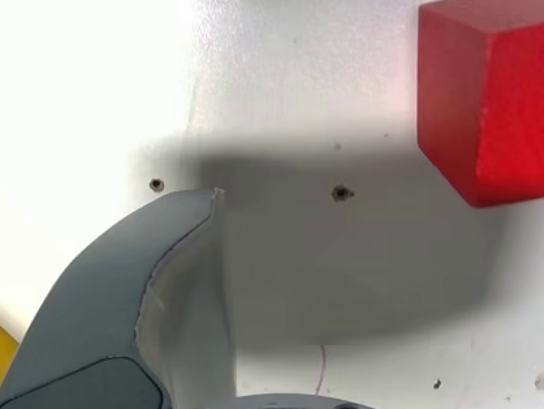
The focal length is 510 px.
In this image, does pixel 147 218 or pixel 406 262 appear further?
pixel 406 262

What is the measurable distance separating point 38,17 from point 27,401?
10.3cm

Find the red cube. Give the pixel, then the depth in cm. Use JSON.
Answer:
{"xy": [534, 86], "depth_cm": 11.1}

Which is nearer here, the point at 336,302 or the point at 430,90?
the point at 430,90

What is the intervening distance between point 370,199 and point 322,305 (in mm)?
44

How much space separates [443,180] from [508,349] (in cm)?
8.3

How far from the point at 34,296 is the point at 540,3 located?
0.549ft

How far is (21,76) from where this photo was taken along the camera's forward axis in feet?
0.444

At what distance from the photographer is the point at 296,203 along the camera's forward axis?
163mm

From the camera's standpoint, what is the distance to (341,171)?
159mm

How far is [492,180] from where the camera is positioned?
0.120 m

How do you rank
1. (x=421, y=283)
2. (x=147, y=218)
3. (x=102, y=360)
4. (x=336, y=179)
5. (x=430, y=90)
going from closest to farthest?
(x=102, y=360)
(x=147, y=218)
(x=430, y=90)
(x=336, y=179)
(x=421, y=283)

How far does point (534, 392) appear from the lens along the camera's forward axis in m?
0.216

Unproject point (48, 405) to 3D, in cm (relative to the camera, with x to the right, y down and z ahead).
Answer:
(-3.1, 2.8, 6.5)

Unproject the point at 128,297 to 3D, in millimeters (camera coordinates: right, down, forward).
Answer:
(-24, 16, 83)

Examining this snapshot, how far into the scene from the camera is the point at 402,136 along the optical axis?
156 mm

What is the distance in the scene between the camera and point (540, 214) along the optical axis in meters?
0.174

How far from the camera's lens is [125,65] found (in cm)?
13.7
